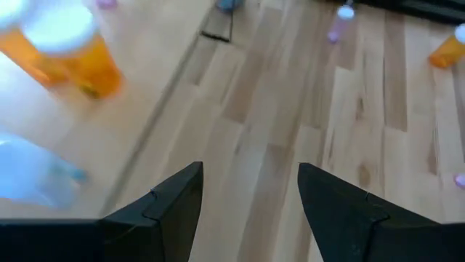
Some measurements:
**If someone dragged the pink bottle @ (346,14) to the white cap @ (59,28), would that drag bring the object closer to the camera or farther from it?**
Closer.

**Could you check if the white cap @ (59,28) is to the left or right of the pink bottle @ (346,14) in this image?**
Left.

